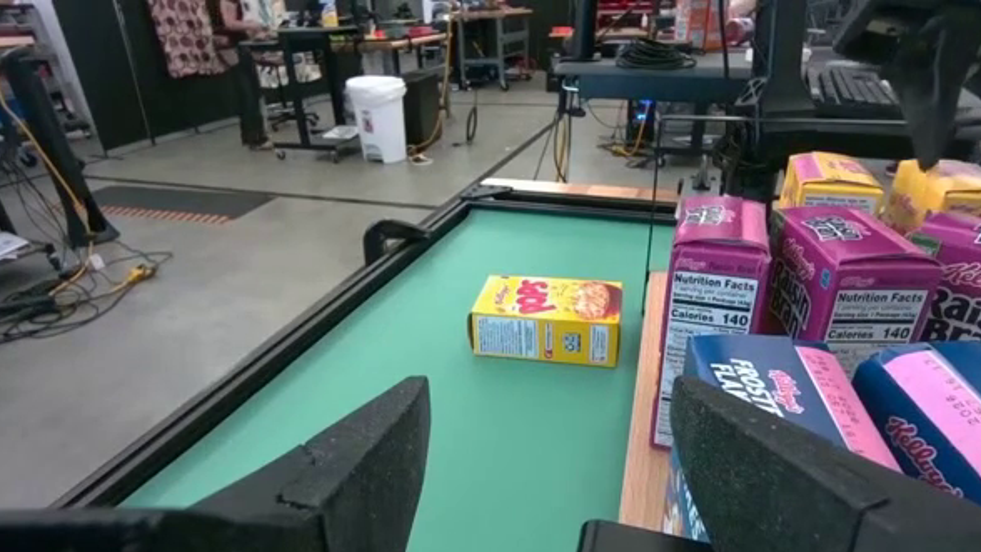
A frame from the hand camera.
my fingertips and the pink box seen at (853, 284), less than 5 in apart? nope
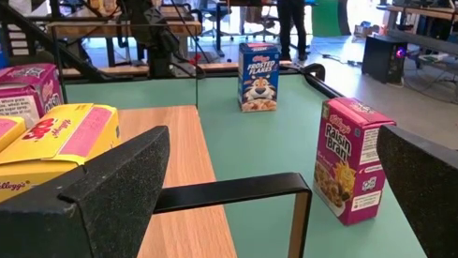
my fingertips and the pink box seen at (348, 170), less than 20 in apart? yep
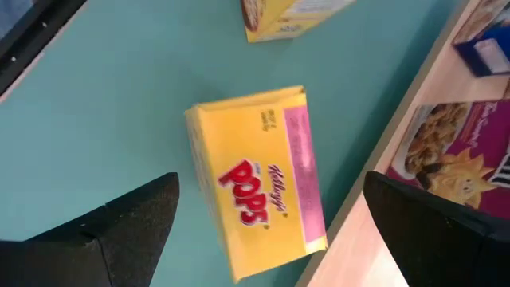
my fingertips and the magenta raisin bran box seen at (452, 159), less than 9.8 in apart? yep
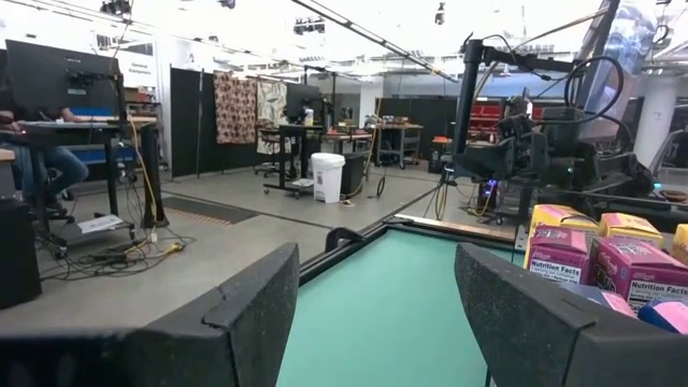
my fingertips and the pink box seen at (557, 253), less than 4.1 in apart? nope
